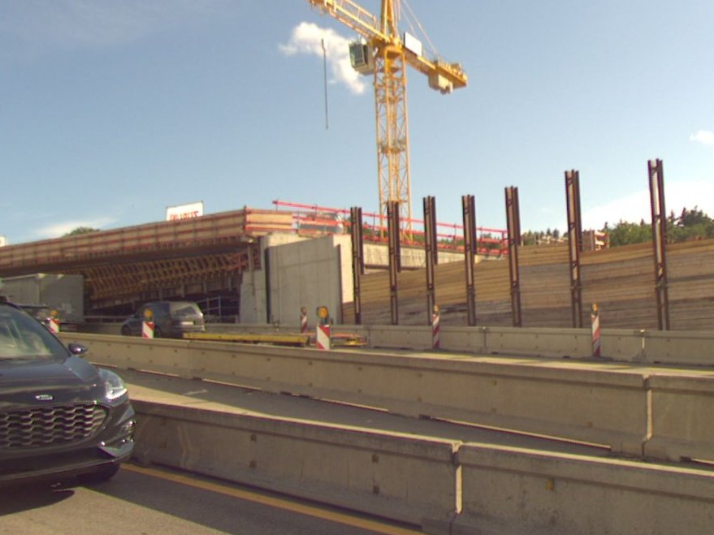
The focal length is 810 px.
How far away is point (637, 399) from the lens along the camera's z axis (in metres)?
7.84

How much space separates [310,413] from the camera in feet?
39.0

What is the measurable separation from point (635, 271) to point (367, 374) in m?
16.3

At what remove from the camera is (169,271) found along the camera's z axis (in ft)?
157

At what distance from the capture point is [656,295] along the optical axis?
81.9ft

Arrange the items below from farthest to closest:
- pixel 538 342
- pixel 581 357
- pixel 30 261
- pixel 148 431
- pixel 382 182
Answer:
pixel 382 182 → pixel 30 261 → pixel 538 342 → pixel 581 357 → pixel 148 431

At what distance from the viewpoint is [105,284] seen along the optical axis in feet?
175

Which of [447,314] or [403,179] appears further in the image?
[403,179]

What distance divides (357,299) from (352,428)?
32.0 metres

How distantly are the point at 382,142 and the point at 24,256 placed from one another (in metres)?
30.7

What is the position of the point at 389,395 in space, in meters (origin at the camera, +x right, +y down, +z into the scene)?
(0.47, 1.77, 11.44)

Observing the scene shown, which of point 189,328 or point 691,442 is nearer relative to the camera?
point 691,442

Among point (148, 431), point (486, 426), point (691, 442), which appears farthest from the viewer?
point (486, 426)

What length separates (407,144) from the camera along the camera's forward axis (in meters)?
72.5

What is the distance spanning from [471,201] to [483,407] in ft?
70.9

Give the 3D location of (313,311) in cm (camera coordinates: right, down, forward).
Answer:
(-194, 196, 3754)

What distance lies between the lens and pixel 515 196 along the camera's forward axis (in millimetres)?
29255

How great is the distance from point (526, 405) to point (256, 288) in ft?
105

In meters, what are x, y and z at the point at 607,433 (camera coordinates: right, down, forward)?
(2.59, 1.66, 8.12)

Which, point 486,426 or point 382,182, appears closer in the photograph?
point 486,426

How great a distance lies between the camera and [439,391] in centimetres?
1048

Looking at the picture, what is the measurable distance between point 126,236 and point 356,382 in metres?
37.6

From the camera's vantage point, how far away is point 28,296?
43.2 m
